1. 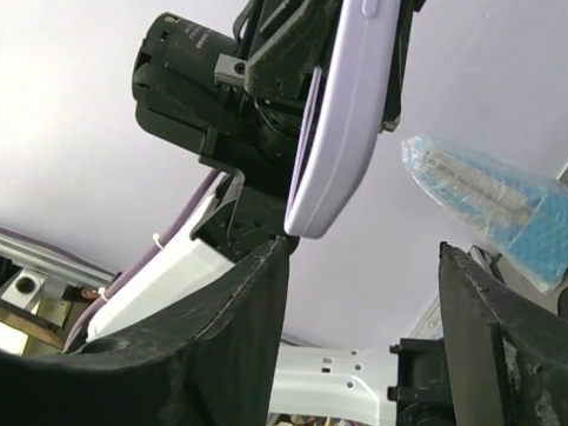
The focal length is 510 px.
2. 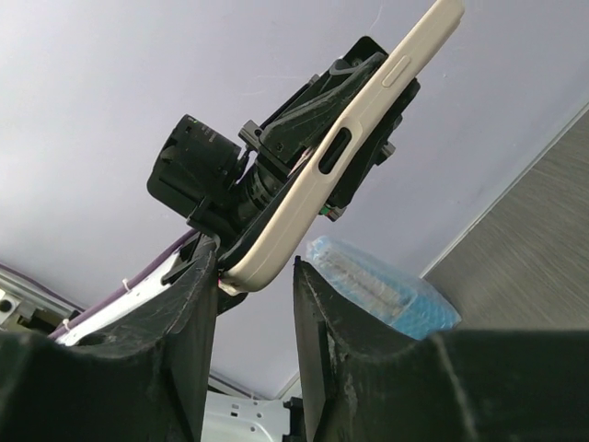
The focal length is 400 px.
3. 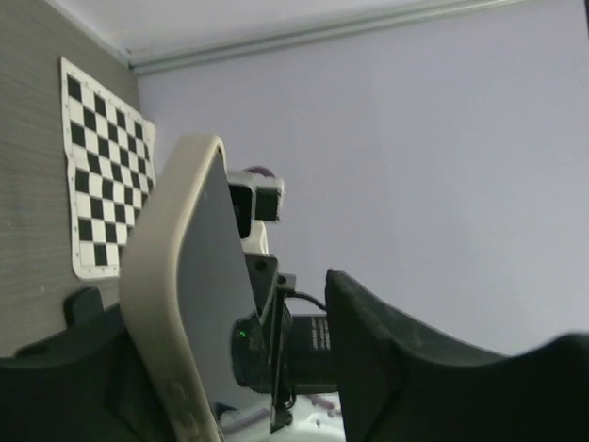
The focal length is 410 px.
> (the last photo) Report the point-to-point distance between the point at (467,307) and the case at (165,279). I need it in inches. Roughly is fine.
About 35 inches.
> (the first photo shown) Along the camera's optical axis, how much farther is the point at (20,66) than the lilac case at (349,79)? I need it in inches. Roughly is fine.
About 24 inches.
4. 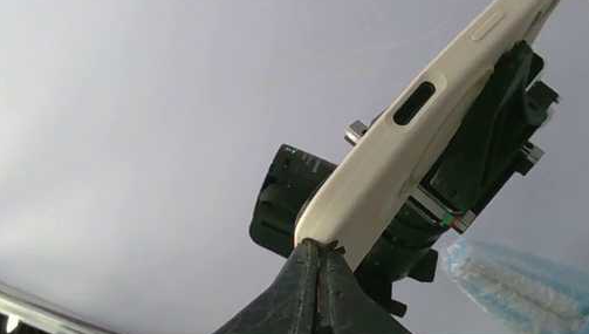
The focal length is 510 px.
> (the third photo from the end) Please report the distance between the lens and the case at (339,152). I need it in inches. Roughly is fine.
About 5 inches.
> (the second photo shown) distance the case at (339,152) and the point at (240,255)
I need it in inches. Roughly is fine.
About 2 inches.
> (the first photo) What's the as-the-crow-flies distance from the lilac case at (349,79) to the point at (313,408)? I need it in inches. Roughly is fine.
About 17 inches.
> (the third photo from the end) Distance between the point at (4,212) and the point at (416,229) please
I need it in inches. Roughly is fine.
About 29 inches.
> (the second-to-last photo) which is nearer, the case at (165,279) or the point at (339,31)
The case at (165,279).
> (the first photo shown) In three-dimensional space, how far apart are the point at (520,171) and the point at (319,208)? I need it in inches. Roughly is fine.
About 19 inches.
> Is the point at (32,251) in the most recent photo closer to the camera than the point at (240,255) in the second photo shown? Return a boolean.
False
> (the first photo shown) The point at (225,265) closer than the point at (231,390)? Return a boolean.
False
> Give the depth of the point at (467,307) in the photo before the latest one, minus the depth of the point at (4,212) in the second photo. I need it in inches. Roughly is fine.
7 inches.
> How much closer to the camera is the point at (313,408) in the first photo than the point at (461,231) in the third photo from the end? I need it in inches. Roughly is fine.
7 inches.
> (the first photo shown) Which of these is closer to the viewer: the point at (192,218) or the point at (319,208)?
The point at (319,208).
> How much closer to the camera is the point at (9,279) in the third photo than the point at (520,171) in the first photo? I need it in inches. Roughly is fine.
4 inches.
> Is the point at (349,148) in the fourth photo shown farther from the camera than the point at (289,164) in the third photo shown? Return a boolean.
False
